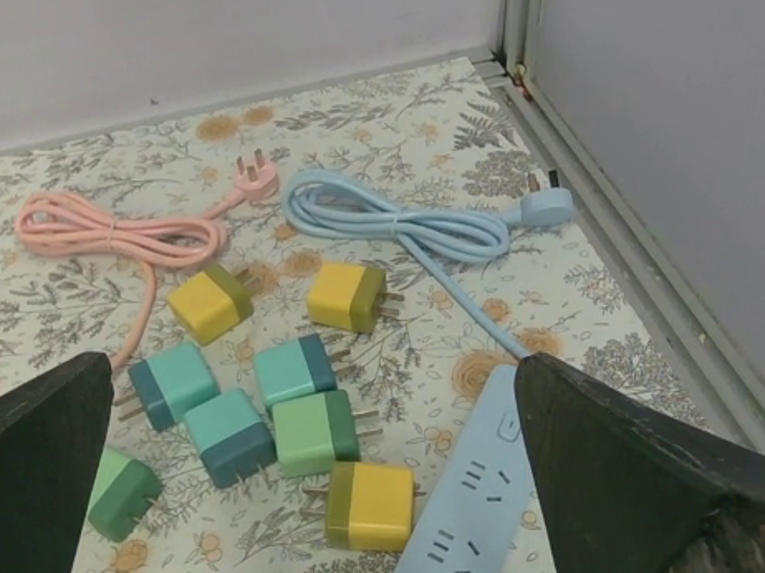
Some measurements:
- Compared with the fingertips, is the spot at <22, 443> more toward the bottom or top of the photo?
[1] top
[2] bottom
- 2
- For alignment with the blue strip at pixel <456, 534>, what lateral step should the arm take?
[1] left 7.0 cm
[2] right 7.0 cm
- 2
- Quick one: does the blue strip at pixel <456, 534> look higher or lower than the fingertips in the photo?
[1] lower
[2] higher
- 1
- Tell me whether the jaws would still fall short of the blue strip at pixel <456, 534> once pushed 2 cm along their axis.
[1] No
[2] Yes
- 2
